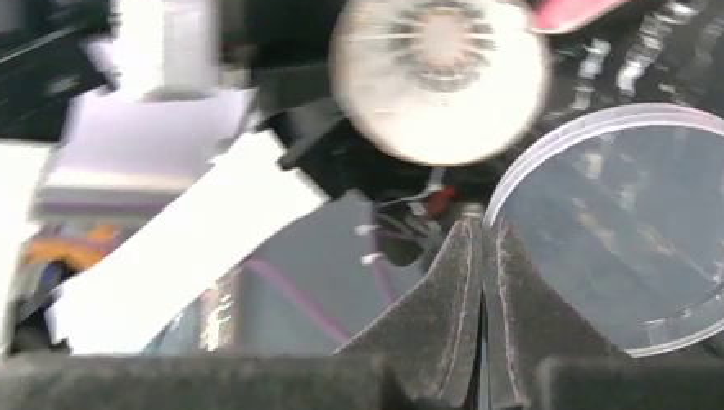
**Depth estimate for the spot at 272,110, please. Tell me briefly.**
Around 34 centimeters.

**depth of the spot at 20,33
Tell me briefly.**
Depth: 37 centimeters.

**Along the viewing direction, how far away is the spot at 575,351? Tell me briefly.**
The depth is 8 centimeters.

**How much distance separates the camera from the spot at 15,320? Tell me briefly.**
Roughly 53 centimeters from the viewpoint.

**Which object, the spot at 36,364 or the spot at 105,69, has more distance to the camera? Tell me briefly.**
The spot at 105,69 is more distant.

**Give me the direct distance from the spot at 497,141 to the spot at 105,69. Tell me briefly.**
~24 centimeters

**Camera distance of the spot at 497,141? Tell me briefly.**
Roughly 23 centimeters.

